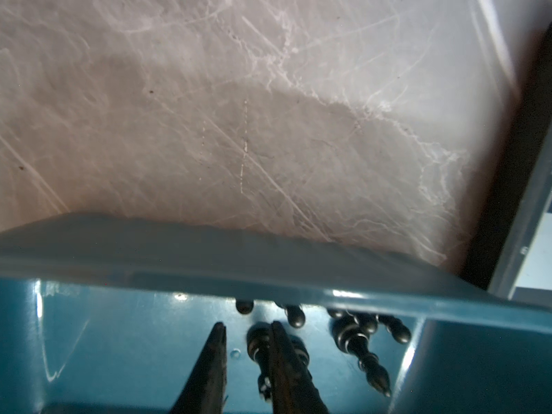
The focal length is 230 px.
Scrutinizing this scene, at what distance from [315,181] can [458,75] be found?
8.1cm

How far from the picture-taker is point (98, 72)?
9.1 centimetres

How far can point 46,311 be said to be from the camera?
107mm

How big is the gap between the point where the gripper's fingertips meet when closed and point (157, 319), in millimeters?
58

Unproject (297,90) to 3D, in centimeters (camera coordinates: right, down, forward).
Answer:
(0.9, -5.1, 10.8)

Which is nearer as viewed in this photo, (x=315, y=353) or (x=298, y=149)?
(x=298, y=149)

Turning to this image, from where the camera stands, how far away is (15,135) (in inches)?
3.53

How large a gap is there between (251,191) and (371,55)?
0.263ft

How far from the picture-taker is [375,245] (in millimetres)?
135

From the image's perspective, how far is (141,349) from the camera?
122mm

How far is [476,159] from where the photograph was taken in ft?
0.44

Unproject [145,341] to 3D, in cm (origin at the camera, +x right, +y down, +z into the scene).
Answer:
(-7.3, 6.9, 12.1)

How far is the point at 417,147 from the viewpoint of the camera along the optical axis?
126mm

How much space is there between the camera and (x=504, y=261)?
0.408 feet

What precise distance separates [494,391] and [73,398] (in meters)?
0.21

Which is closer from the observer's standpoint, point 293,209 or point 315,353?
point 293,209

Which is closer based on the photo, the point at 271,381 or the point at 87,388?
the point at 271,381

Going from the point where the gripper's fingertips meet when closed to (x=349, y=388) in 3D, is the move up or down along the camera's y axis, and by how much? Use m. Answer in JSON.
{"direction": "down", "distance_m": 0.057}

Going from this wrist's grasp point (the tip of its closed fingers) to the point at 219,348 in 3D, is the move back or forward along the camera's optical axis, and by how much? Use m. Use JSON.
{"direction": "back", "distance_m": 0.018}

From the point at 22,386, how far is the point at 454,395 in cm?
22.6

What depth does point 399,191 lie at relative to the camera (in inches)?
5.11

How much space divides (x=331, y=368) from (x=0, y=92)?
0.21 metres

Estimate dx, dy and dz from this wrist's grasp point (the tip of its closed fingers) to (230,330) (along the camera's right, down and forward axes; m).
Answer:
(-0.014, 0.015, 0.034)

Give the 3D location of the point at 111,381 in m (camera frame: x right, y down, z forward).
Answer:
(-0.094, 0.093, 0.123)
